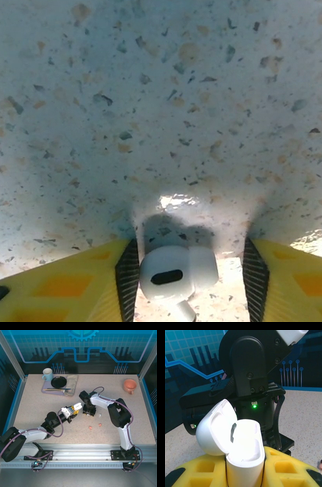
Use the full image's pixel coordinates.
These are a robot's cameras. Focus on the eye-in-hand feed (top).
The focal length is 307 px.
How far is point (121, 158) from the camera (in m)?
0.080
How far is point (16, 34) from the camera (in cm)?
6.7
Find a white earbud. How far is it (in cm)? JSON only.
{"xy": [174, 270], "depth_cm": 8.1}
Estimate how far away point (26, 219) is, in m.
0.090
